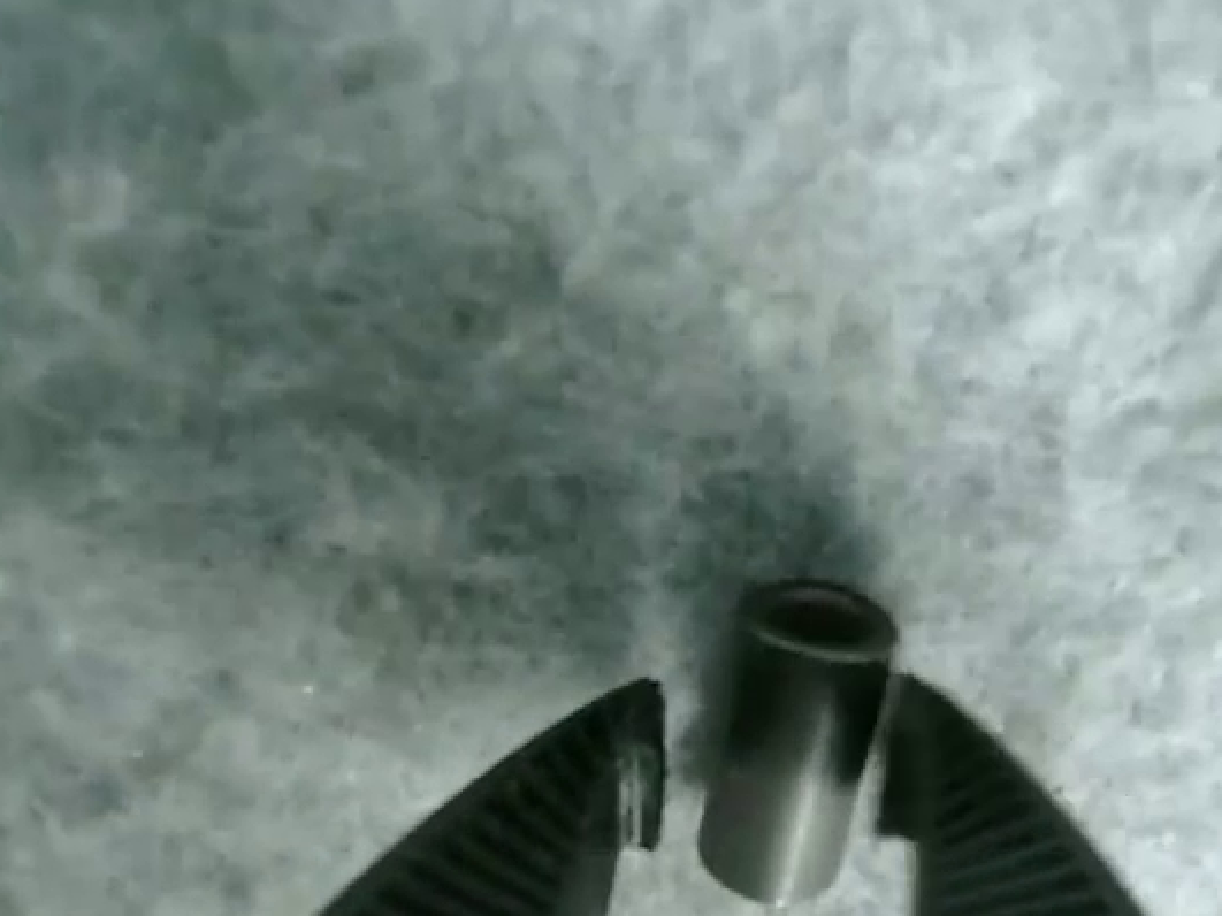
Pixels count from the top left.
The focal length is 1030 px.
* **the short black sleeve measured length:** 0.037m
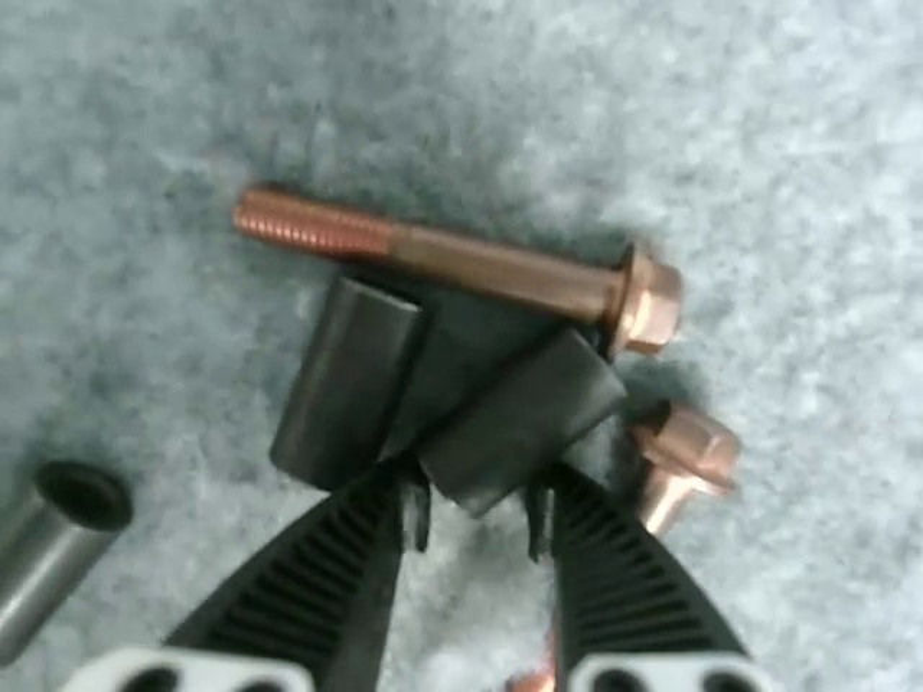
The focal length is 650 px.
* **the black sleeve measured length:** 0.038m
